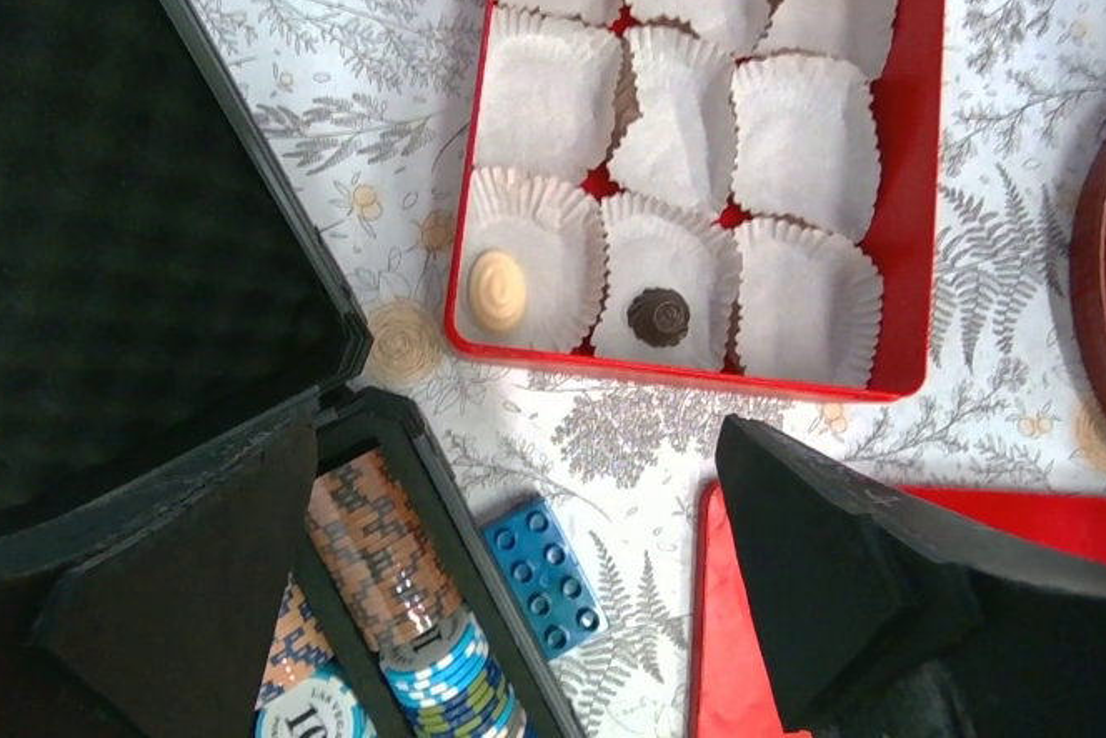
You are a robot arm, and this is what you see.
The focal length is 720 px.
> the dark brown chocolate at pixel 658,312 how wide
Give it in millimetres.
about 27 millimetres
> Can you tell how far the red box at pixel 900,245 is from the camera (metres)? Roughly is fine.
about 0.32 metres
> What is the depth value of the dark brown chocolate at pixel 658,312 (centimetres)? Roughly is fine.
about 33 centimetres
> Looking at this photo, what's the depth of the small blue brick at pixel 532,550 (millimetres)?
about 314 millimetres
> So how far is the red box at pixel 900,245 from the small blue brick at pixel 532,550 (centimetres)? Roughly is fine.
about 21 centimetres
